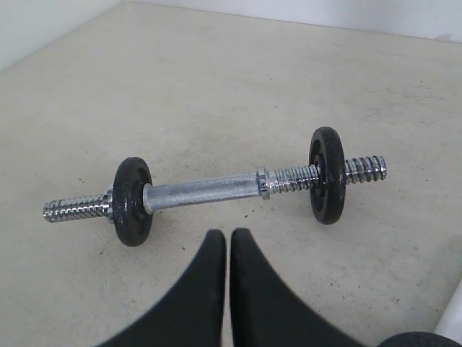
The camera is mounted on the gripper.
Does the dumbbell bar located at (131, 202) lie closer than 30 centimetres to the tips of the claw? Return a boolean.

True

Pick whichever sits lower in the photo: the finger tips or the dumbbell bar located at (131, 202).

The finger tips

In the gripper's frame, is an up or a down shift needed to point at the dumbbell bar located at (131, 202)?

Down

